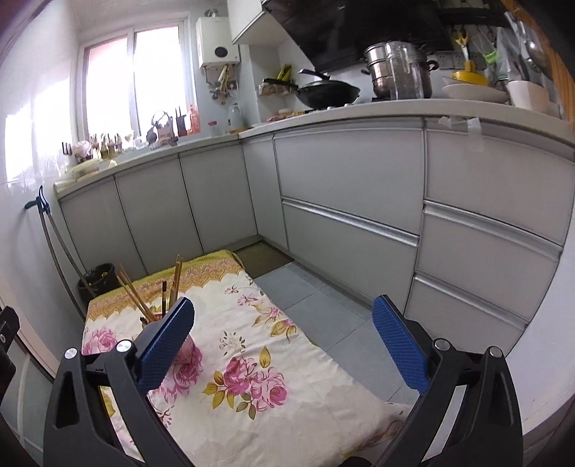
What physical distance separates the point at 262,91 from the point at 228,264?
134.8cm

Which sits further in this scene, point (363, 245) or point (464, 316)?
point (363, 245)

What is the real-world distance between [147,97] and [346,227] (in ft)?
6.196

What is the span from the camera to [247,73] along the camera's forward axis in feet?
4.624

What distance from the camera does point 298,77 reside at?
135.9 cm

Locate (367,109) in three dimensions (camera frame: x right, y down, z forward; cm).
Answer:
(23.2, -35.5, 50.6)

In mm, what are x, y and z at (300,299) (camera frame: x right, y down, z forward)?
(77, 287, 1006)

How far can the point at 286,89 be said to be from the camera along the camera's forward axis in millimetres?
1430

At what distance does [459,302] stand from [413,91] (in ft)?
2.076

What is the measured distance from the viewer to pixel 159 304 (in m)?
0.581

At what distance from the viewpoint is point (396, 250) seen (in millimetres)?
628

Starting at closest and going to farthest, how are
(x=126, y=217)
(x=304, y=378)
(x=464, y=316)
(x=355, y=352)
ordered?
(x=304, y=378)
(x=464, y=316)
(x=355, y=352)
(x=126, y=217)

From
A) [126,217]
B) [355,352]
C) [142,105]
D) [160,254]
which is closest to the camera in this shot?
[355,352]

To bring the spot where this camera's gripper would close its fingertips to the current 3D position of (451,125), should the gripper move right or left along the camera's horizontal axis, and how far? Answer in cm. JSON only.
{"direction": "right", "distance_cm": 33.3}

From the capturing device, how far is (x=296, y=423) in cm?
25.8

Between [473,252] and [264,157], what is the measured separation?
102.5cm

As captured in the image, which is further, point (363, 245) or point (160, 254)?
point (160, 254)

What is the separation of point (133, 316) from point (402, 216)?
33.24 inches

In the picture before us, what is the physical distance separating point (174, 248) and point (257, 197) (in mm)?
604

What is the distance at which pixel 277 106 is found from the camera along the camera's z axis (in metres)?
1.535

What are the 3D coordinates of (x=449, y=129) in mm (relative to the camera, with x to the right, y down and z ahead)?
(381, -248, 357)

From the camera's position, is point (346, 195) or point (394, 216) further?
point (346, 195)

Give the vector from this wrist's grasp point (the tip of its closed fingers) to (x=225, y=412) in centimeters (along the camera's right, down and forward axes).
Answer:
(-10.2, 26.5, 15.6)

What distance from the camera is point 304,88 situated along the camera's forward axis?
864 millimetres

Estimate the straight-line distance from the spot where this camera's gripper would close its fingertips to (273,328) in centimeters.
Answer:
37.8

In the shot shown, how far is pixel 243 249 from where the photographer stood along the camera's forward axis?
1.548 metres

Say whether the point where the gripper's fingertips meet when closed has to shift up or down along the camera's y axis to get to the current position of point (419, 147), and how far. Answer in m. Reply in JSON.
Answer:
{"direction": "up", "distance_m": 0.263}
